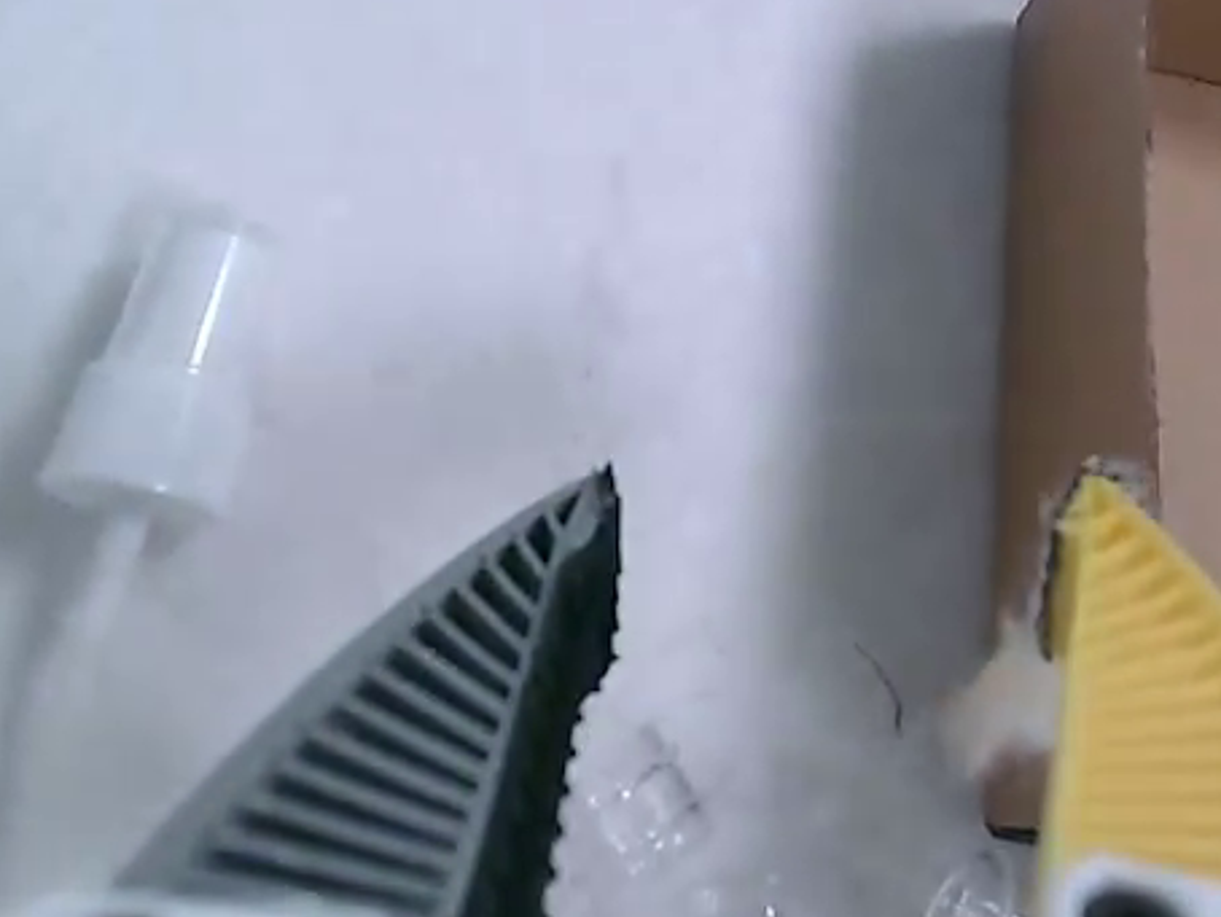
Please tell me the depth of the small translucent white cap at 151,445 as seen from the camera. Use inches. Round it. 7 inches
